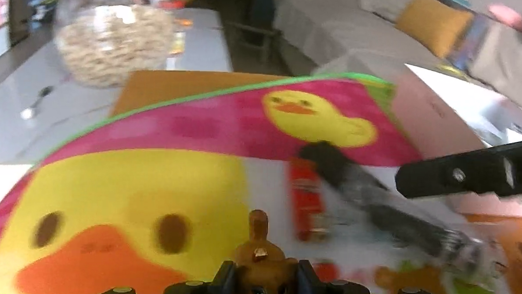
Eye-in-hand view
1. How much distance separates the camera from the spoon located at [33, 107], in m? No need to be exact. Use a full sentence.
The spoon located at [33, 107] is at a depth of 0.52 meters.
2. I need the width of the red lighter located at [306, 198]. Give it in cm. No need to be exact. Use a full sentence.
The real-world width of the red lighter located at [306, 198] is close to 2 centimeters.
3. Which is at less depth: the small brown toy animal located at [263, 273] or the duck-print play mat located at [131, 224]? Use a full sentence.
Between the duck-print play mat located at [131, 224] and the small brown toy animal located at [263, 273], the nearer to the camera turns out to be the small brown toy animal.
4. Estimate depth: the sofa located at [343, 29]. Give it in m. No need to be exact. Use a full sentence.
The camera is separated from the sofa located at [343, 29] by 1.20 meters.
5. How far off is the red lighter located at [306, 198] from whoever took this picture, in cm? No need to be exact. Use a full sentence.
From the lens, the red lighter located at [306, 198] is about 24 centimeters away.
